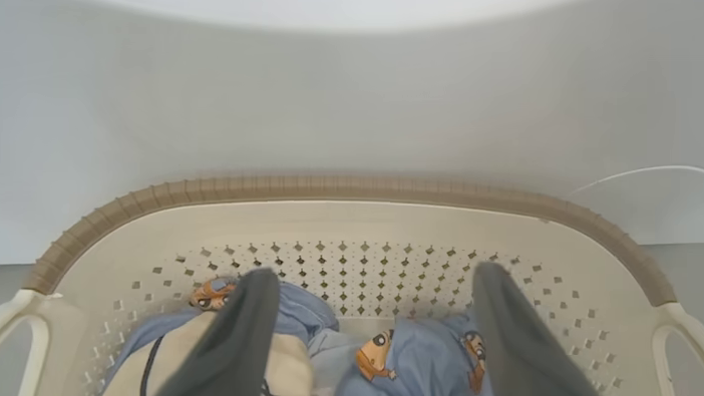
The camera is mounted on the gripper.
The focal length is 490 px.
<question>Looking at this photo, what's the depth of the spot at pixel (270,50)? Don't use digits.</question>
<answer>One hundred seventy-nine millimetres.</answer>
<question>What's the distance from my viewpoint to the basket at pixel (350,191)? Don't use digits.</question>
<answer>Two hundred forty-five millimetres.</answer>
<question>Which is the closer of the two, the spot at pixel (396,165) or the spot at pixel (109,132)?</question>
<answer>The spot at pixel (109,132).</answer>
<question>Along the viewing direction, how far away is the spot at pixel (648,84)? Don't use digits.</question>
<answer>One hundred ninety-five millimetres.</answer>
